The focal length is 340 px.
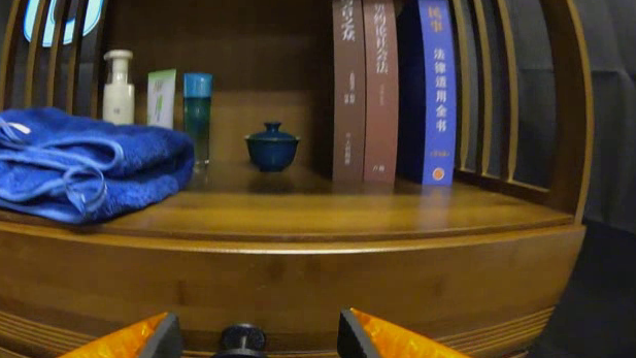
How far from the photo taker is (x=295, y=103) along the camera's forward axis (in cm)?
50.7

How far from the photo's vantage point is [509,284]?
0.204 meters

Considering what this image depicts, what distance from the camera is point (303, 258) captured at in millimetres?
174

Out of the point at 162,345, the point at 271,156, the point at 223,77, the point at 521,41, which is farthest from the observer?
the point at 521,41

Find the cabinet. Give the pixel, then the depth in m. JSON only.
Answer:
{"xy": [255, 278], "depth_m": 0.172}

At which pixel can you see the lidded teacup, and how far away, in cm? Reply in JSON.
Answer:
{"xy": [272, 148], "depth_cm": 39.8}

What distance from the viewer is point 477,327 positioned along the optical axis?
8.15 inches

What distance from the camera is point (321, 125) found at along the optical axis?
1.705 feet

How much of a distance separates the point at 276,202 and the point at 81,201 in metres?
0.146

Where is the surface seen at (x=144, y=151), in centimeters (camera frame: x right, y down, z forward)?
(-11.8, -2.2, 21.0)

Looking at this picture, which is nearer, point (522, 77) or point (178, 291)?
point (178, 291)

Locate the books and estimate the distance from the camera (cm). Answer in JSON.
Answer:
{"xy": [387, 87], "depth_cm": 36.3}

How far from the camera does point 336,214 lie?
0.761ft

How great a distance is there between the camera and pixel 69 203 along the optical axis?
0.526ft

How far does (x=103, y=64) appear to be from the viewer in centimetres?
43.0

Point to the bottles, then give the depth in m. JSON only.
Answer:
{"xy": [157, 97], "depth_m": 0.384}

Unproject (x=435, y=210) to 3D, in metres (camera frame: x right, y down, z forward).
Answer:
(0.092, 0.028, 0.251)

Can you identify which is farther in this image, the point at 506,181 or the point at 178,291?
the point at 506,181

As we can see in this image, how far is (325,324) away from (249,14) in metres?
0.502

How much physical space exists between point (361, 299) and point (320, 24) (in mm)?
477

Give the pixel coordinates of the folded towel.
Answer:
(69, 166)

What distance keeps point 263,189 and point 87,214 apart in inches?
6.99
